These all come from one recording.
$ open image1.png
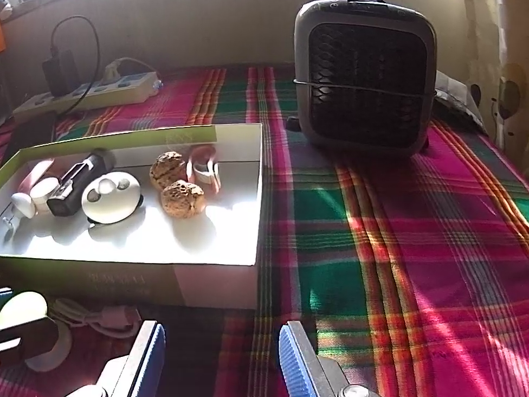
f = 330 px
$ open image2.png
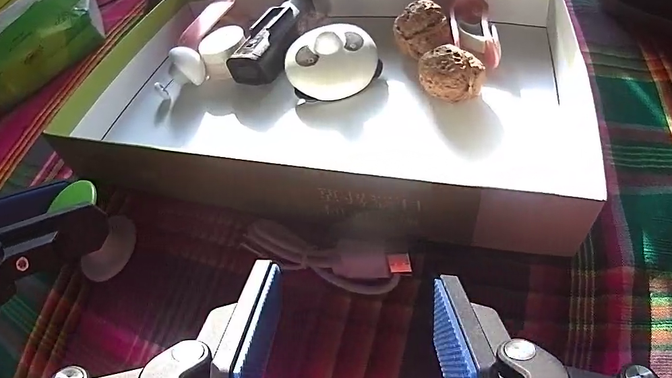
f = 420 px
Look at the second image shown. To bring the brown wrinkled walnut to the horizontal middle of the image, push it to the left.
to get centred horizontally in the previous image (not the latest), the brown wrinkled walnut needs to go right.
